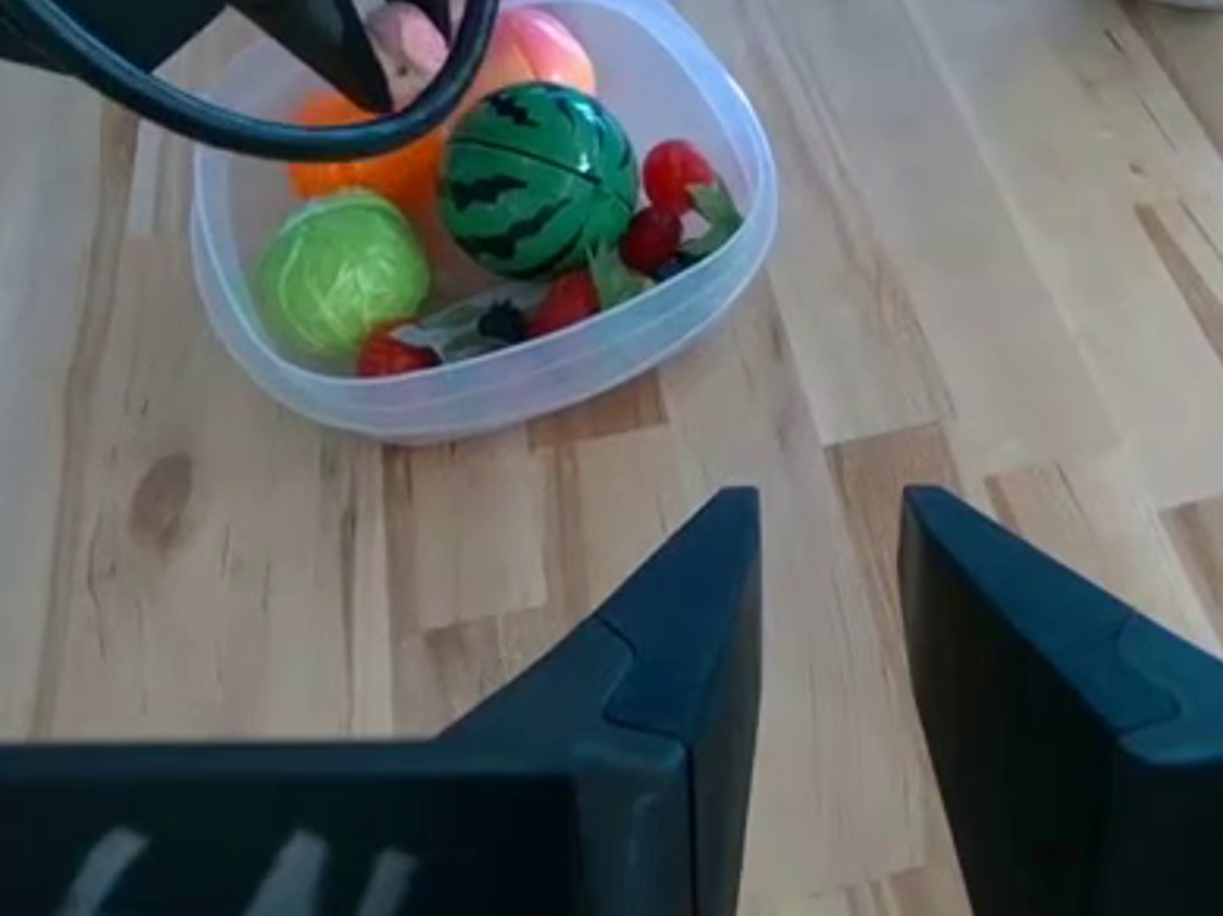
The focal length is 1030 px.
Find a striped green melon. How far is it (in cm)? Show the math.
Location: (544, 161)
Edge pixels: (445, 224), (625, 135)
Apparent span = sqrt((625 - 445)^2 + (224 - 135)^2) = 201 px
Actual span: about 5.9 cm
Distance from the camera = focal length * actual span / apparent span = 1030 * 5.9 / 201 = 30.2 cm
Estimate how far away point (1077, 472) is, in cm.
31.0
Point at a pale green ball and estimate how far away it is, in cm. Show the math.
Location: (340, 258)
Edge pixels: (268, 322), (408, 226)
Apparent span = sqrt((408 - 268)^2 + (322 - 226)^2) = 170 px
Actual span: about 4.9 cm
Distance from the camera = focal length * actual span / apparent span = 1030 * 4.9 / 170 = 29.7 cm
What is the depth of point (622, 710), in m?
0.062
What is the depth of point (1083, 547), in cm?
29.6
